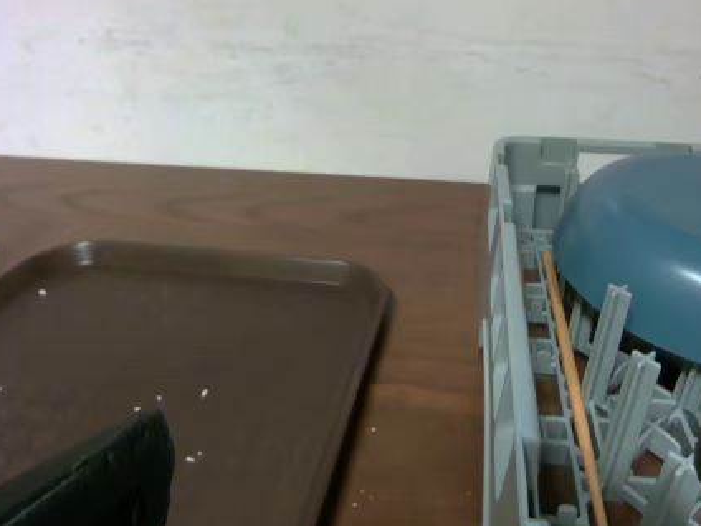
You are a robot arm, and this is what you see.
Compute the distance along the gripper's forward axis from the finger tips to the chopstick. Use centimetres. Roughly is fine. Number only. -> 19
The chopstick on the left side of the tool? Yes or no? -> no
